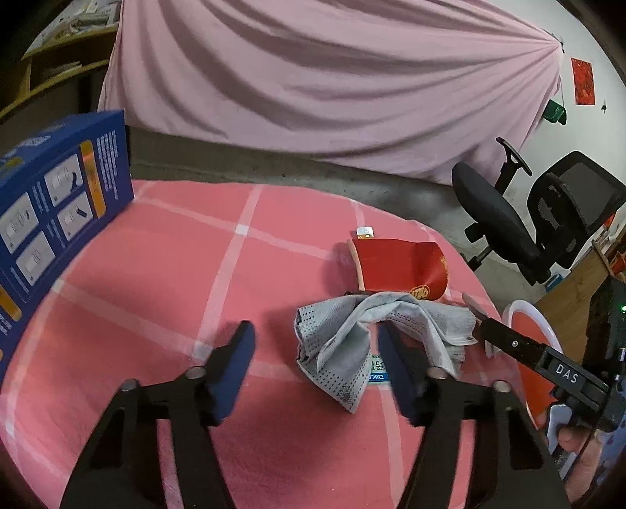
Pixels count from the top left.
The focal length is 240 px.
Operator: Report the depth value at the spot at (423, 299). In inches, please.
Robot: 6.4 inches or so.
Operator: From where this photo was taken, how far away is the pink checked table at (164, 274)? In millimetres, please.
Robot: About 126 millimetres from the camera.
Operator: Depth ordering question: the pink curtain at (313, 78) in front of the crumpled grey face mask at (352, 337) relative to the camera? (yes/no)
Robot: No
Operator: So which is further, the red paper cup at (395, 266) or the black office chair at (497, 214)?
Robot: Looks like the black office chair.
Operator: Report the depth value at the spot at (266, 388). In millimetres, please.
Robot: It's about 107 millimetres away.
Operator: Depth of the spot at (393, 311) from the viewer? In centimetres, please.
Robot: Depth: 14.6 centimetres.
